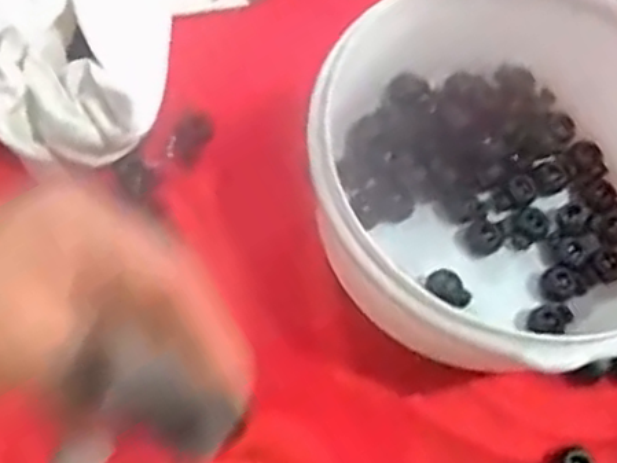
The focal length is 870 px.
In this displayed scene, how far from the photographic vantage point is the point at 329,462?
35.9cm

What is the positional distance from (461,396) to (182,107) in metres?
0.178

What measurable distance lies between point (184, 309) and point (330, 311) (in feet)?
0.457

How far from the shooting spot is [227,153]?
40.1cm

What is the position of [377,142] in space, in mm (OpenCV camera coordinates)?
(30, -40, 397)

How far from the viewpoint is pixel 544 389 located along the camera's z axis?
378 mm

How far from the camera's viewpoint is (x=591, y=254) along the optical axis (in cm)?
39.5

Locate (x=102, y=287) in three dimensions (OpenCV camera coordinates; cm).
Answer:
(-5.7, 1.6, 24.0)

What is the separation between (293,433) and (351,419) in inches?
0.98

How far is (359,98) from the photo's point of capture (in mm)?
400

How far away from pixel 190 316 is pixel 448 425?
6.32 inches

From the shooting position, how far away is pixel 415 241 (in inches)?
15.61

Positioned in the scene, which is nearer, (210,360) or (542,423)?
(210,360)

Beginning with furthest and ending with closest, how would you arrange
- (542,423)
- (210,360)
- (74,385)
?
1. (542,423)
2. (210,360)
3. (74,385)

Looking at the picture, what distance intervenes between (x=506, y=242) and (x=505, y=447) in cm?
9.0

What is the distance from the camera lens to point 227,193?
0.396 metres

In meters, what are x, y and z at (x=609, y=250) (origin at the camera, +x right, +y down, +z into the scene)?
(0.132, 0.008, 0.396)

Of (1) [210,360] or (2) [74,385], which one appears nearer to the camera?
(2) [74,385]

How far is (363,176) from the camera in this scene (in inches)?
15.66

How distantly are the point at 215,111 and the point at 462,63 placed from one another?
119mm

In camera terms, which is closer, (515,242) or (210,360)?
(210,360)

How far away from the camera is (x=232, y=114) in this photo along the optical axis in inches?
16.03

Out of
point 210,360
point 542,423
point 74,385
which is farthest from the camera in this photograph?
point 542,423
